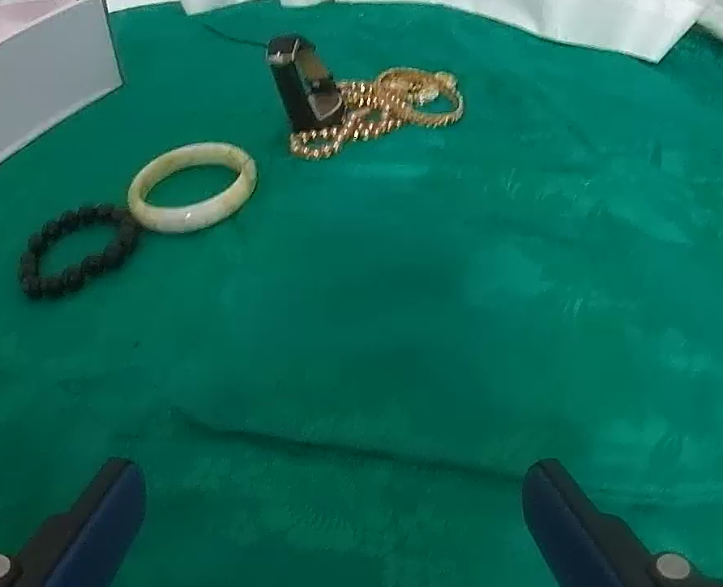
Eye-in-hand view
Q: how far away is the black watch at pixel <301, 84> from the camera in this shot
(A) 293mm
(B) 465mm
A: (A)
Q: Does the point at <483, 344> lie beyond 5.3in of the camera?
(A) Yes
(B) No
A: (A)
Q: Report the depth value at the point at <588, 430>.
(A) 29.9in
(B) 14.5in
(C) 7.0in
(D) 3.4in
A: (C)
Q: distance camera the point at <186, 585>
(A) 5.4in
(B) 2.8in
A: (A)
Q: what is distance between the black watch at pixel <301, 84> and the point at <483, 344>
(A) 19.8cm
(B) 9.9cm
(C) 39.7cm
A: (A)
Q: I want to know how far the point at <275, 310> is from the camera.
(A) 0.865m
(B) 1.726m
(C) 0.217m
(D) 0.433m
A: (C)
